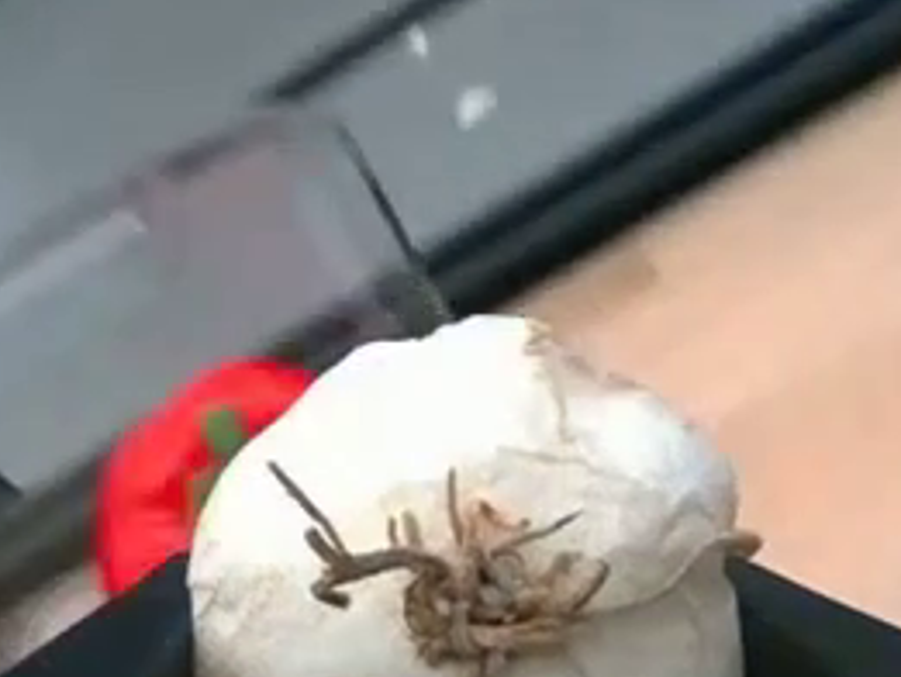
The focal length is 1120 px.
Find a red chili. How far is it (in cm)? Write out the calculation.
Position in the image: (167, 461)
Edges: (97, 569), (252, 361)
Apparent span = √((252 − 97)² + (569 − 361)²) = 259 px
Real span ≈ 5.5 cm
Depth = focal length × real span / apparent span = 1120 × 5.5 / 259 = 23.8 cm
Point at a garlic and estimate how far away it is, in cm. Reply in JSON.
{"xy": [474, 671], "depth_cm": 8.4}
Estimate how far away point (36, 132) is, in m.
1.870
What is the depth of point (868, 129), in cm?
30.1
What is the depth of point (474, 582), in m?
0.084
